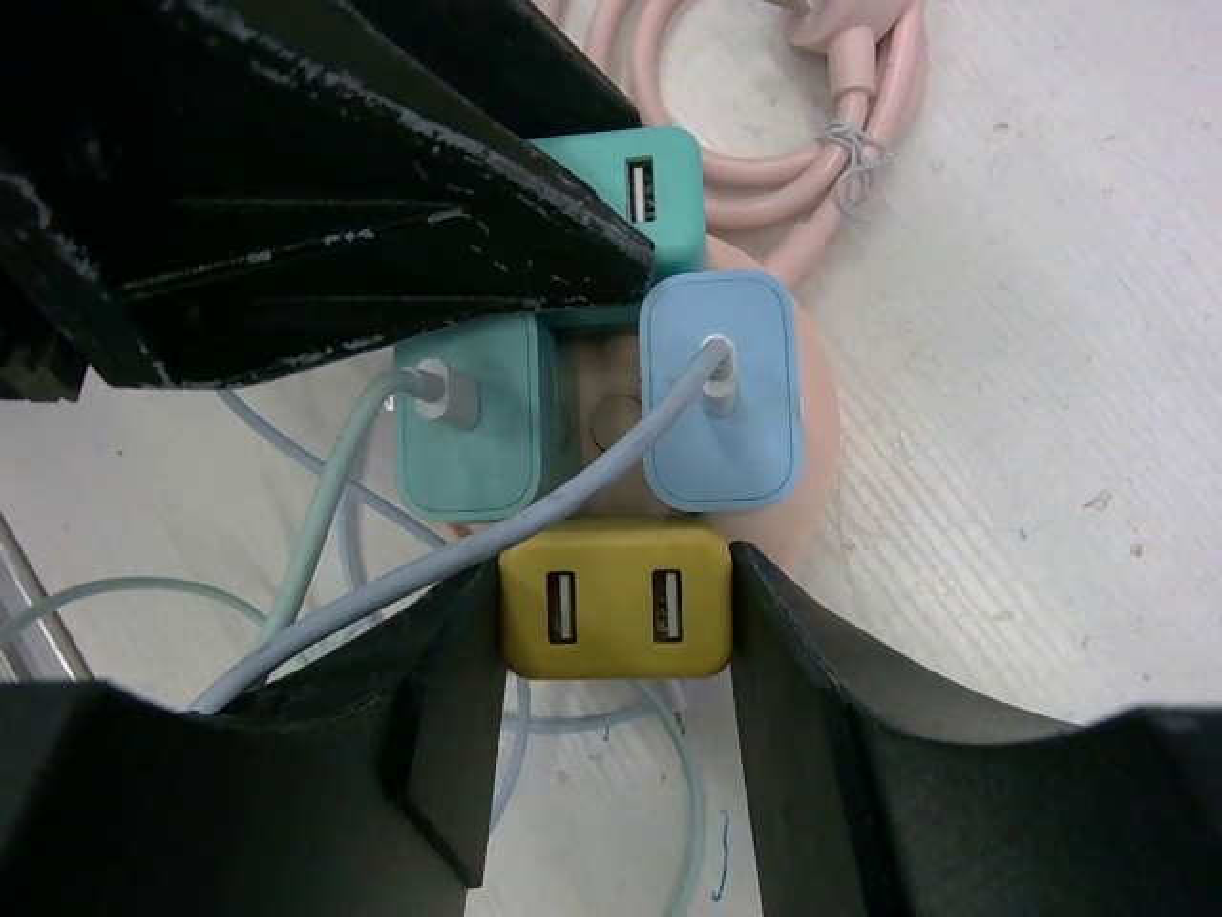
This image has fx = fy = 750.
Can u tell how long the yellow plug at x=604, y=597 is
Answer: Judging from the image, the yellow plug at x=604, y=597 is about 39mm long.
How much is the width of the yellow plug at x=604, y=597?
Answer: A gripper closing on the yellow plug at x=604, y=597 needs an opening of about 27mm.
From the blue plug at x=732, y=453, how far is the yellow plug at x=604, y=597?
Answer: The blue plug at x=732, y=453 and the yellow plug at x=604, y=597 are 33mm apart.
